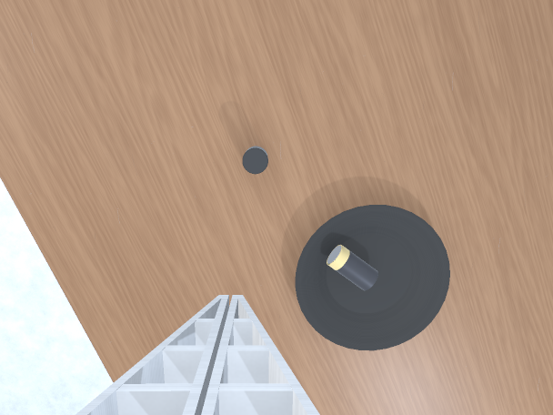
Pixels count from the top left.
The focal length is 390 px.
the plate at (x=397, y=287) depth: 44.6 cm
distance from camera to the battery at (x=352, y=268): 41.0 cm
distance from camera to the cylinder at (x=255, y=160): 38.2 cm
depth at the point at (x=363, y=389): 47.7 cm
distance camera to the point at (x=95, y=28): 38.6 cm
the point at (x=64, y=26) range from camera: 38.5 cm
